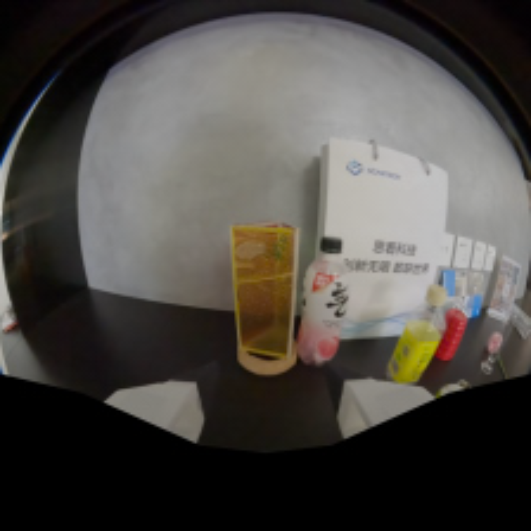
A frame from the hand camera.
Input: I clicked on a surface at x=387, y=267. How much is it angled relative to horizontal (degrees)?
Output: 87 deg
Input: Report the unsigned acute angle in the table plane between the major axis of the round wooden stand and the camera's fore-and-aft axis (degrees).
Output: 89 deg
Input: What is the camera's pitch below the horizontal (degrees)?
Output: 19 deg
